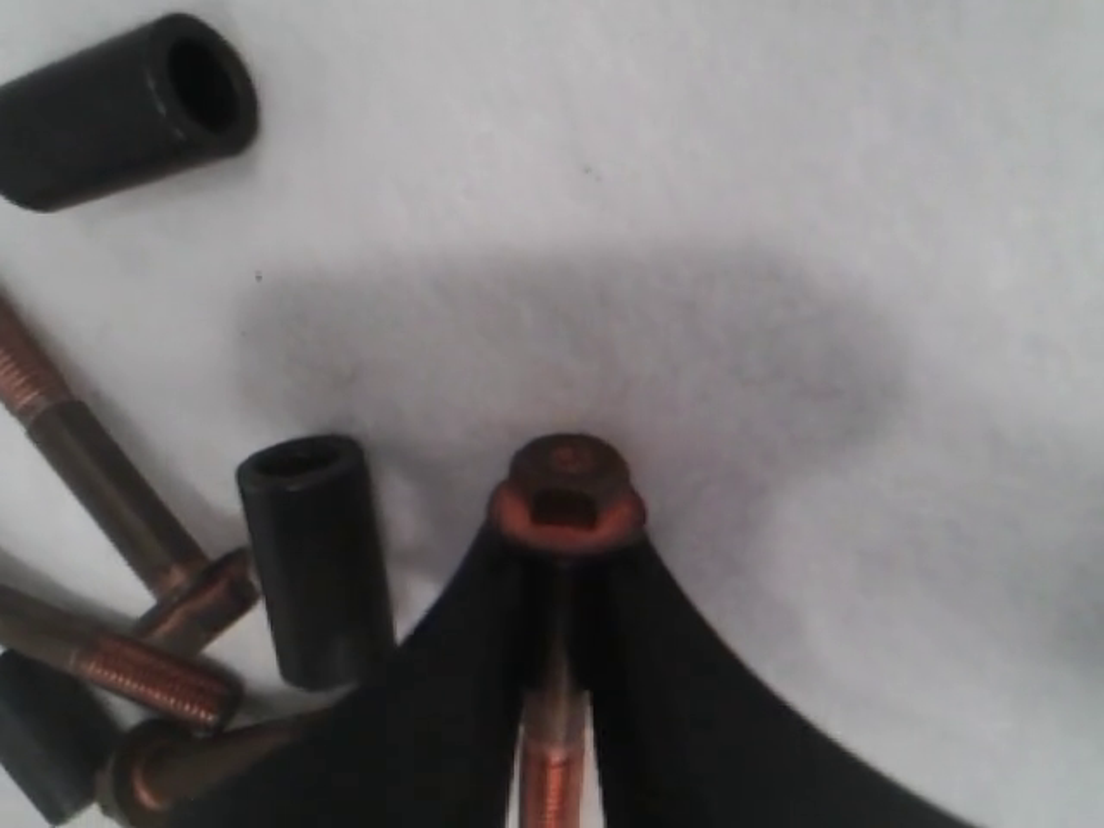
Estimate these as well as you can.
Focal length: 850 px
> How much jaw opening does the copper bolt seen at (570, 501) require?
approximately 1.8 cm
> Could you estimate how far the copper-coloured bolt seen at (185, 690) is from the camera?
approximately 13.9 cm
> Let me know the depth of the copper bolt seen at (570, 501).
approximately 10.2 cm
